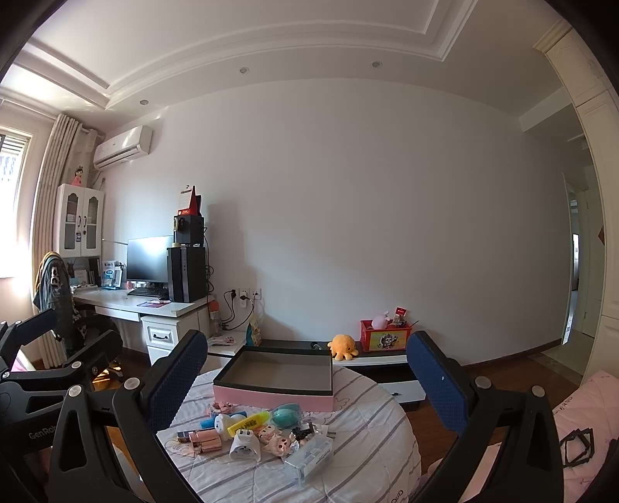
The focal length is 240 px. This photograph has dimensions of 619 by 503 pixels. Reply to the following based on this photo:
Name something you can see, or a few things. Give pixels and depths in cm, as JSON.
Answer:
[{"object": "round table", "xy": [371, 449], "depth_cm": 32.5}]

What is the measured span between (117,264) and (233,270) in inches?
51.70

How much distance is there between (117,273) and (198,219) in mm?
1158

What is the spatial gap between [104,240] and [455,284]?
336.4 cm

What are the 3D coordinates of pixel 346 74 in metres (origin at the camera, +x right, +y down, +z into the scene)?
(0.356, -1.657, 1.558)

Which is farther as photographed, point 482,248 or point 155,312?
point 482,248

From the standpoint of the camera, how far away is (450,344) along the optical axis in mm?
1643

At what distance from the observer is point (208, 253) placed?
5.737 feet

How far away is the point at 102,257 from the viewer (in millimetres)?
1859

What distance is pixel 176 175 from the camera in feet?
5.779

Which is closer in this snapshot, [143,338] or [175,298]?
[175,298]

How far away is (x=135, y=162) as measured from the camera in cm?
179.8

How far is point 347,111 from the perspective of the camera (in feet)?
5.405

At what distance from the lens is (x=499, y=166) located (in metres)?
1.543

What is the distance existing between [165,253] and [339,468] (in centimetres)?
180.1

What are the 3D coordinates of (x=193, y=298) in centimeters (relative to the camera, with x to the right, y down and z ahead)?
(-75.5, 22.4, 147.8)

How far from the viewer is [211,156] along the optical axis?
5.694 feet

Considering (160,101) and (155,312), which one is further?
(160,101)
